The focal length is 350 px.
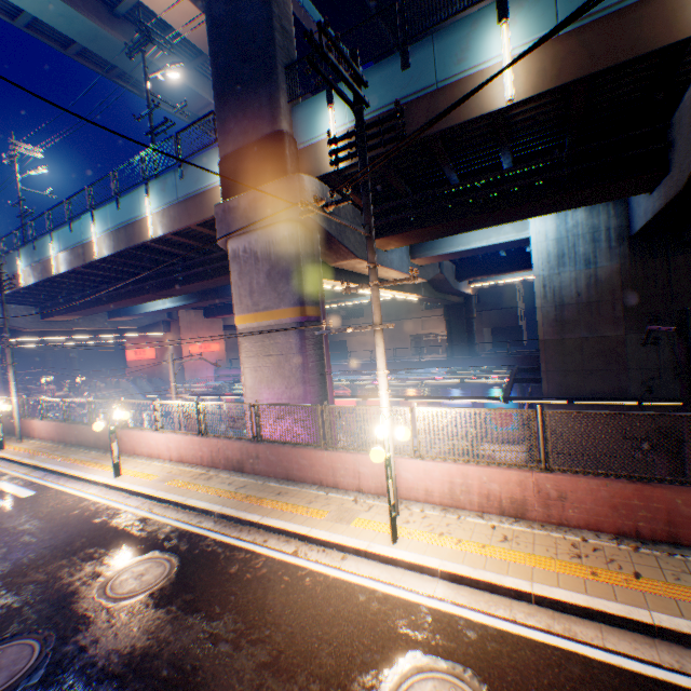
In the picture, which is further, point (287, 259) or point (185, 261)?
point (185, 261)

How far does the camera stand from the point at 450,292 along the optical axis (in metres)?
30.4

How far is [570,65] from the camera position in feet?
25.9

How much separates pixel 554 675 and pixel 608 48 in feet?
37.5

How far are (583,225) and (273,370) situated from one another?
14.7m

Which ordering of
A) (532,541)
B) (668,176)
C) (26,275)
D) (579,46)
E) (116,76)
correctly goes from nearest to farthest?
(532,541), (579,46), (668,176), (26,275), (116,76)

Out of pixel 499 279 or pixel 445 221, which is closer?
pixel 445 221

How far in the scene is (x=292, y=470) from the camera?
9.80 m

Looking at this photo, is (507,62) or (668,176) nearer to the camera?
(507,62)

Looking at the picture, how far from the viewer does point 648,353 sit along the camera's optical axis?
566 inches

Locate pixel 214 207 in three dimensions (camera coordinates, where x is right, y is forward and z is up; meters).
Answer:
(-5.30, 13.95, 5.56)

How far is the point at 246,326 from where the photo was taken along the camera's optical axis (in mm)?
12539

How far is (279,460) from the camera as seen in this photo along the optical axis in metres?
10.0

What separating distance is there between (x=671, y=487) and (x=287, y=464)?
8.25 m

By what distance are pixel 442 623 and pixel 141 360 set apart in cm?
4990

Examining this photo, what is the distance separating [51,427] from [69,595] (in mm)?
15076

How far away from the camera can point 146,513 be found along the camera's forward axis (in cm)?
920

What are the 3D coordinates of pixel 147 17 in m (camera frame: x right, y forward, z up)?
(-12.23, 21.33, 20.23)

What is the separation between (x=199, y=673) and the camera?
452cm

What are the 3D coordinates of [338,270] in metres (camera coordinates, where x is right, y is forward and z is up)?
(-0.31, 15.15, 3.29)

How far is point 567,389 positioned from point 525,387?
486 inches

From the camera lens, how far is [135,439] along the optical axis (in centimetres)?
1374

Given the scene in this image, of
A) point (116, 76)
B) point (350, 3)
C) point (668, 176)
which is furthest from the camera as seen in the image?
point (116, 76)
